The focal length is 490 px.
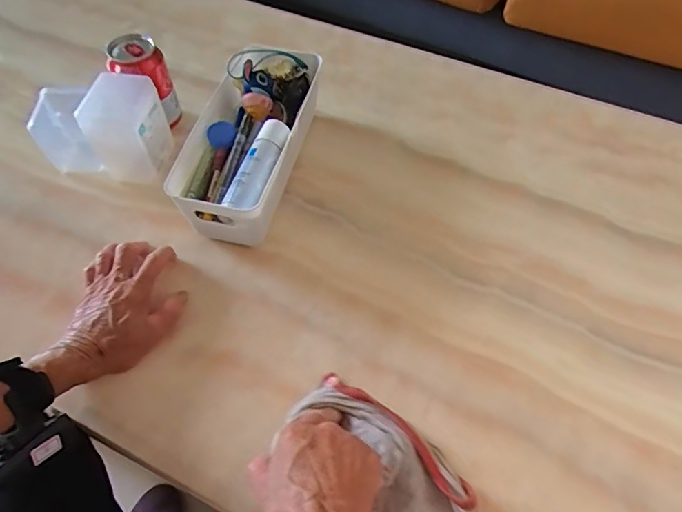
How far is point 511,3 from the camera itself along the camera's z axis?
108.8 centimetres

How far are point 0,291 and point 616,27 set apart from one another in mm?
1291

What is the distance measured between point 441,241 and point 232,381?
0.270 meters

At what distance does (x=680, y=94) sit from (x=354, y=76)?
0.967 meters

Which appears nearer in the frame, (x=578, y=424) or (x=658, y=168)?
(x=578, y=424)

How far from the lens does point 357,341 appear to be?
0.479m

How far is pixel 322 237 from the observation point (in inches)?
21.77

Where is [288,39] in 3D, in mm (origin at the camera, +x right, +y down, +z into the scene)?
(-89, -366, 826)

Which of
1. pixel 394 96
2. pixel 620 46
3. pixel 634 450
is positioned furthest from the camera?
pixel 620 46

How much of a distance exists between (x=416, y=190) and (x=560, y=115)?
228 mm

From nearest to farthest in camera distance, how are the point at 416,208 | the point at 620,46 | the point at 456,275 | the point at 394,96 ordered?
the point at 456,275
the point at 416,208
the point at 394,96
the point at 620,46

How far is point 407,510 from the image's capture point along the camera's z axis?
39.0 centimetres

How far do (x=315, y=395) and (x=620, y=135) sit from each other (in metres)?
0.520

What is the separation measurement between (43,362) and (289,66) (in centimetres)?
42.3

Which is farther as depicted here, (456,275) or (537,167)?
(537,167)

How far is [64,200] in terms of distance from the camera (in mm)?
592

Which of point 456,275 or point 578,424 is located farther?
point 456,275

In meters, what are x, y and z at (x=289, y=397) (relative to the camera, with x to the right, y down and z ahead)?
(-0.047, 0.130, 0.448)

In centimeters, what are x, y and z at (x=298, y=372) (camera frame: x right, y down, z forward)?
(-4.0, 11.0, 45.9)

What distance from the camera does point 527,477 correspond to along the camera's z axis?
41.1cm

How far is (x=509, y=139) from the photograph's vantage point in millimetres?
636

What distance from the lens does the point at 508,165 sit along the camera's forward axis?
24.12 inches

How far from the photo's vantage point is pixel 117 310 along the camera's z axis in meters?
0.457
